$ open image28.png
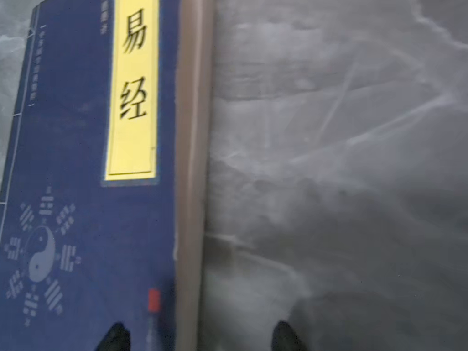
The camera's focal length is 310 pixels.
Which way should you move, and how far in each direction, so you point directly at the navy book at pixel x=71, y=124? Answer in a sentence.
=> The sideways and vertical offset from the gripper's axis to the navy book at pixel x=71, y=124 is 6.1 centimeters left and 3.4 centimeters up.
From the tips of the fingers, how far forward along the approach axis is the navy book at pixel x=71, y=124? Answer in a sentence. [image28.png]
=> Projected onto the approach axis, the distance from the fingertips to the navy book at pixel x=71, y=124 comes to 8.4 centimeters.
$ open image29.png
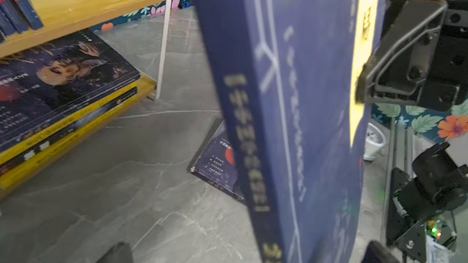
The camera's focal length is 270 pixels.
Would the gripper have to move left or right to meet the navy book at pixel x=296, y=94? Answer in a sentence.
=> To grasp the navy book at pixel x=296, y=94, the jaws have to slide right.
